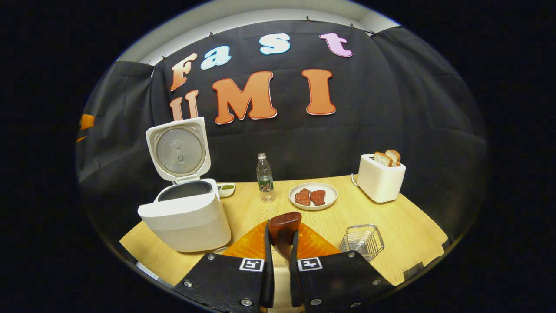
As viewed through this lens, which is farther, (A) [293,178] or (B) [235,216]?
(A) [293,178]

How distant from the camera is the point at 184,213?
0.211 m

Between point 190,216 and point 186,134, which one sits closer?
point 190,216

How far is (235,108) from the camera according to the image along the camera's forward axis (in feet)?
2.323

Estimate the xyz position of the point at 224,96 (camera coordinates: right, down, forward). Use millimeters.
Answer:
(-313, -404, 688)

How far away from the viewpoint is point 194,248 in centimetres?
23.8

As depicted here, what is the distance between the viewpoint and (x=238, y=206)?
20.93 inches

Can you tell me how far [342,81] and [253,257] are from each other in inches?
34.47

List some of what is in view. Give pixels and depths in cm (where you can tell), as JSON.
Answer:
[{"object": "wire chopstick holder", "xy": [362, 241]}, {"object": "white rice cooker", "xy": [186, 217], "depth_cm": 21.5}, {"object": "water bottle", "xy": [264, 176]}, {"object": "table", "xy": [404, 230]}, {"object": "wooden spoon", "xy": [284, 224], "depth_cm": 10.6}, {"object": "small dish", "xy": [226, 189], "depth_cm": 67.7}]

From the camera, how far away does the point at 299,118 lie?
71.2cm

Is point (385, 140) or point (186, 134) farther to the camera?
point (385, 140)

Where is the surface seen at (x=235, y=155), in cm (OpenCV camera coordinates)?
(-25.9, -2.3, 79.5)

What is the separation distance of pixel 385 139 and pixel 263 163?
75.0 cm

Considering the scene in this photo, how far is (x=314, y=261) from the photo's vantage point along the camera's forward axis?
62 mm

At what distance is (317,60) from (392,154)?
2.234 ft

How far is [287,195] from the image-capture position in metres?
0.600

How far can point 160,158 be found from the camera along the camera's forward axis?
38.2cm

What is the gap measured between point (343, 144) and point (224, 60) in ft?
3.065
